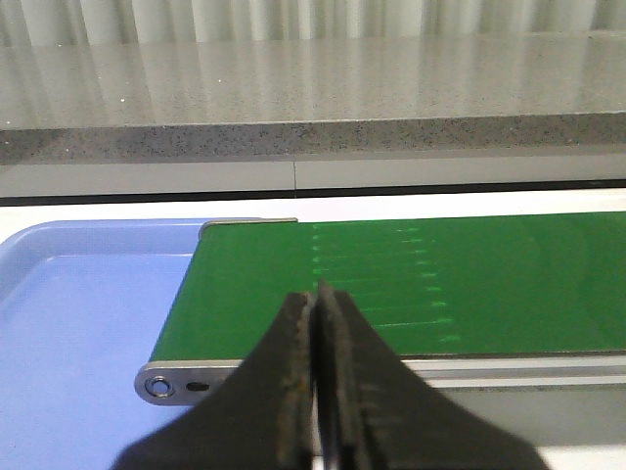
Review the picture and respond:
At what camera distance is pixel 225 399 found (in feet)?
0.234

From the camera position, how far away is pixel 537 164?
0.571 meters

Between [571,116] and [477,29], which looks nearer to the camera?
[571,116]

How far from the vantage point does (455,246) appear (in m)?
0.349

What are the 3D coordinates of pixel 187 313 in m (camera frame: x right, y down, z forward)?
(-0.077, 0.061, 0.294)

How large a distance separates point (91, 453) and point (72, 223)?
253 mm

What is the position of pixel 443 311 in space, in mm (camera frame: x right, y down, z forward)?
(77, 59, 287)

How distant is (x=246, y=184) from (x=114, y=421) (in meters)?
0.335

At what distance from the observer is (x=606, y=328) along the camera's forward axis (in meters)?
0.269

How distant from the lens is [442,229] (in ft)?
1.218

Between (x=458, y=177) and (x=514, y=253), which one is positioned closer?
(x=514, y=253)

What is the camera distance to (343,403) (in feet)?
0.249

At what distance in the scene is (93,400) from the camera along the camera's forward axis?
322mm

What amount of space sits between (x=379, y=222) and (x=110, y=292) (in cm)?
24.4

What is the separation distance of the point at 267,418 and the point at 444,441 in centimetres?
2.3

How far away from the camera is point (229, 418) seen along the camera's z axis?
0.066m

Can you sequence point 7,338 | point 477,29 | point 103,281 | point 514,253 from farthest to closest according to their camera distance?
1. point 477,29
2. point 103,281
3. point 7,338
4. point 514,253

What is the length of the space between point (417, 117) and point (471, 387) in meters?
0.347

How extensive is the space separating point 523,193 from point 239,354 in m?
0.406

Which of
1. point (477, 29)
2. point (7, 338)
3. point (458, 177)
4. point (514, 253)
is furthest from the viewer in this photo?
point (477, 29)

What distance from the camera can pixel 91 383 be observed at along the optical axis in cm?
33.5

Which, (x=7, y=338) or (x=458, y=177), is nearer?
(x=7, y=338)

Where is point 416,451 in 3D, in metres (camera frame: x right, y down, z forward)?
(0.012, 0.029, 0.058)
